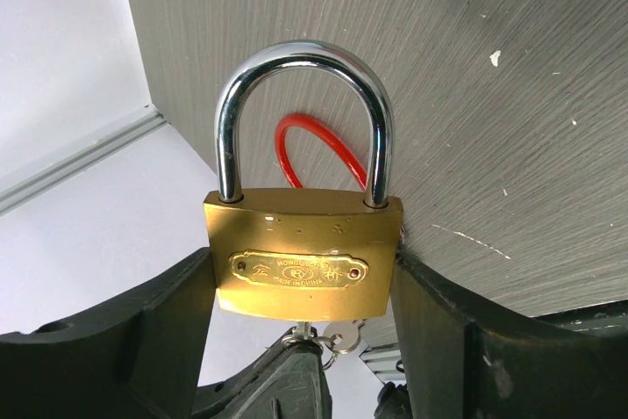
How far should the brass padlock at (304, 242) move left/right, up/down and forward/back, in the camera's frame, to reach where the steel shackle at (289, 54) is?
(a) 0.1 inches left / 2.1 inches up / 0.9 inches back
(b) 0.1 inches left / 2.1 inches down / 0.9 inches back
a

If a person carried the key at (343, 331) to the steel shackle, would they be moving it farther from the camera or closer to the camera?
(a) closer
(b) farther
a

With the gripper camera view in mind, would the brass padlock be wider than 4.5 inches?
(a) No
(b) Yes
a

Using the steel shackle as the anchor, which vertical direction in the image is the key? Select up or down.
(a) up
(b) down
b

